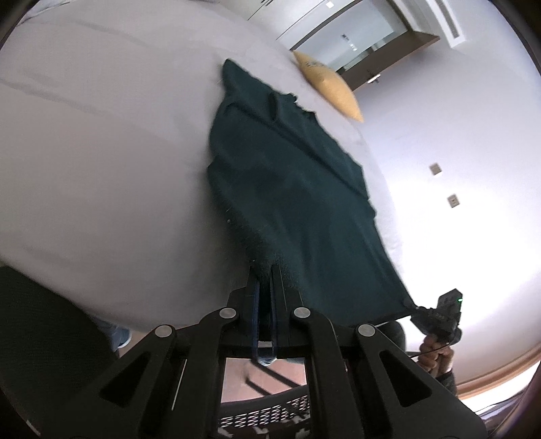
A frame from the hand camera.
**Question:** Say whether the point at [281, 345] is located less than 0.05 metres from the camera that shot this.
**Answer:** no

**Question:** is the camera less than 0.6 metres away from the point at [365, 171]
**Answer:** no

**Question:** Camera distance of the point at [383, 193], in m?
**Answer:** Looking through the camera, the point at [383, 193] is about 0.870 metres away.

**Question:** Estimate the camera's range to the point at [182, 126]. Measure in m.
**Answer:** In camera coordinates, the point at [182, 126] has a depth of 0.247 metres.

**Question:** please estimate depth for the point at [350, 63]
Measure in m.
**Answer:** The z-distance from the camera to the point at [350, 63] is 2.957 metres.

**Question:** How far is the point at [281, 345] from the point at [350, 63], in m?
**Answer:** The distance of the point at [281, 345] from the point at [350, 63] is about 4.498 metres.

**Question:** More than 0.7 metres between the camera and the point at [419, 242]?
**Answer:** yes

